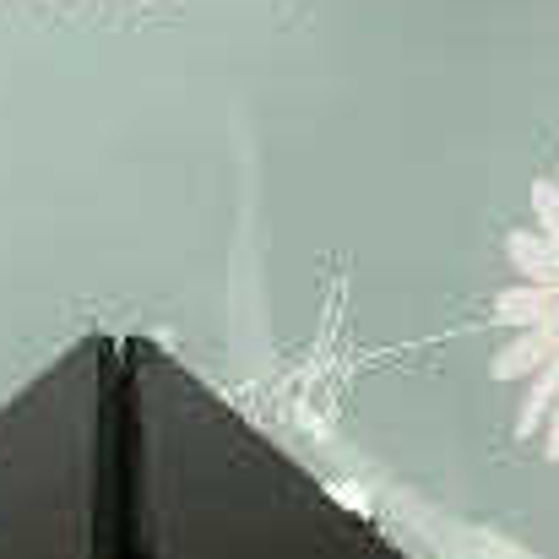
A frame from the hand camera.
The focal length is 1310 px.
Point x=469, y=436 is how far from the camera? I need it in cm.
43.5 centimeters

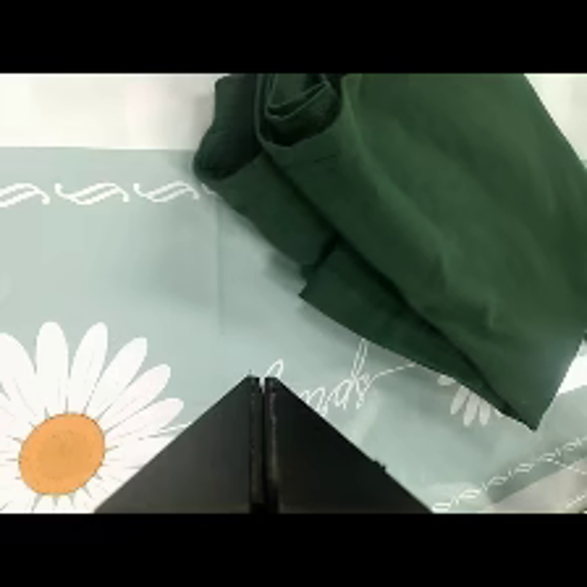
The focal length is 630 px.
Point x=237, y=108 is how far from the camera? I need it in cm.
29.3 centimeters

